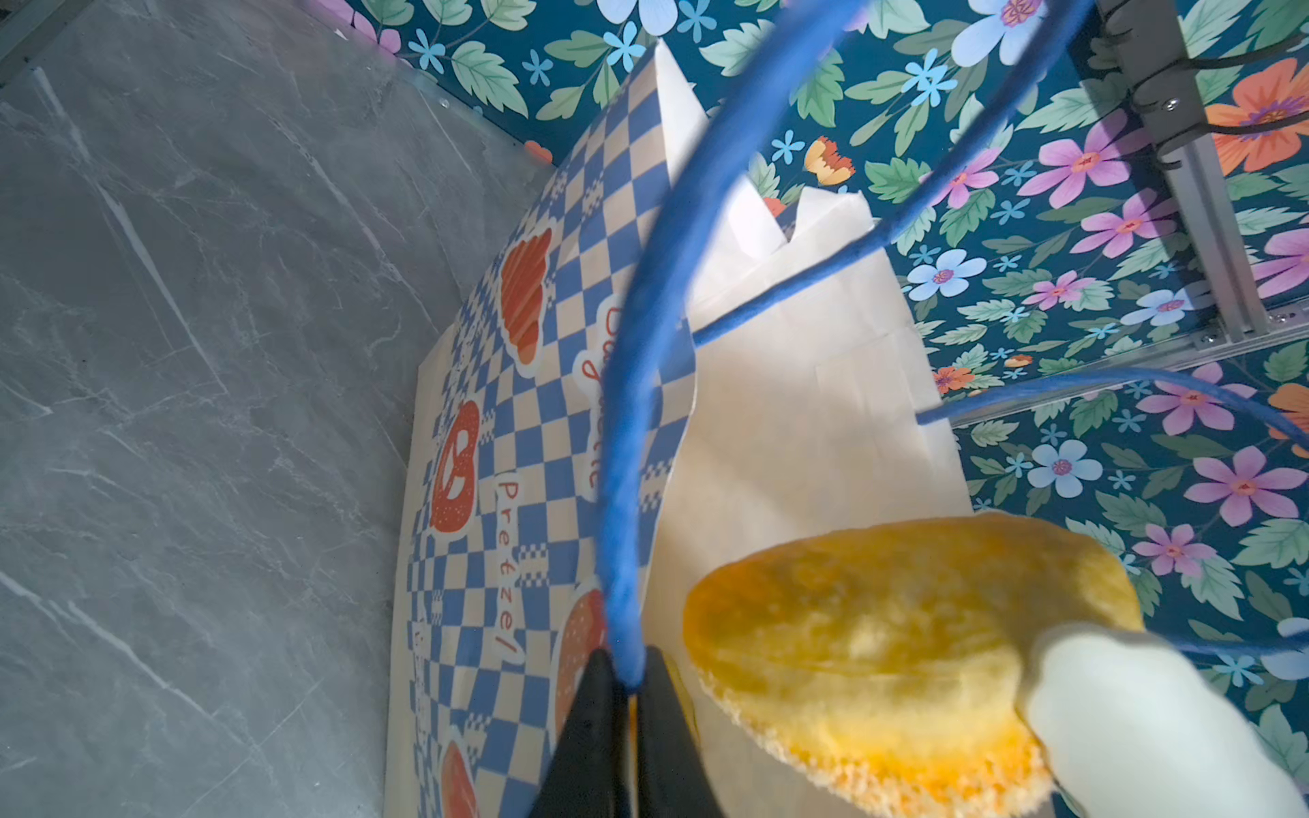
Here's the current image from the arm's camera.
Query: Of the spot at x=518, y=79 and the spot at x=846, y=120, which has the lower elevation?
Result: The spot at x=518, y=79
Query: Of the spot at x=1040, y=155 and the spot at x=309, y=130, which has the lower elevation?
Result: The spot at x=309, y=130
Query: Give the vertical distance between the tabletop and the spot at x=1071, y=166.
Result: 33.1 cm
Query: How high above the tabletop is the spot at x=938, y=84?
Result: 28.4 cm
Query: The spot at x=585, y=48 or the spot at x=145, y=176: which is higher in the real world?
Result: The spot at x=585, y=48
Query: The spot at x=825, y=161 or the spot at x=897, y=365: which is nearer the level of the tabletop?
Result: The spot at x=825, y=161
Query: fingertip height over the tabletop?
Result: 26.5 cm
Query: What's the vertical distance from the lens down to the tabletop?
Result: 35.2 cm
